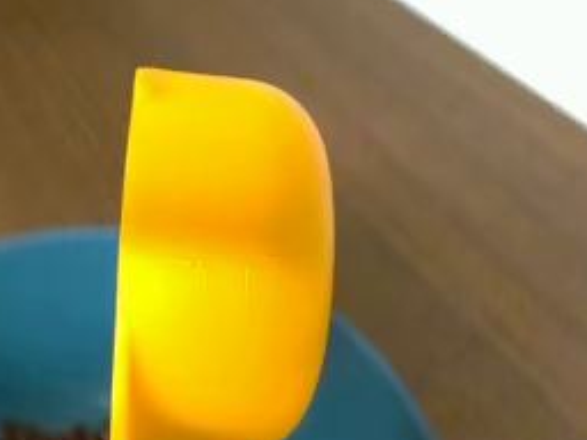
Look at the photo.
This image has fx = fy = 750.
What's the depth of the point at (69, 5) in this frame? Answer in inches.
Close to 19.3 in.

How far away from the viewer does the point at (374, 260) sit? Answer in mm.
Somewhere near 357 mm.

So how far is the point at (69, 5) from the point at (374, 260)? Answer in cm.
My estimate is 28.2 cm.

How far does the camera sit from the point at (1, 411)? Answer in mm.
Roughly 224 mm.

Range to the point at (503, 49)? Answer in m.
Its depth is about 0.475 m.

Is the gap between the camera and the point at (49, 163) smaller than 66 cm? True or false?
true

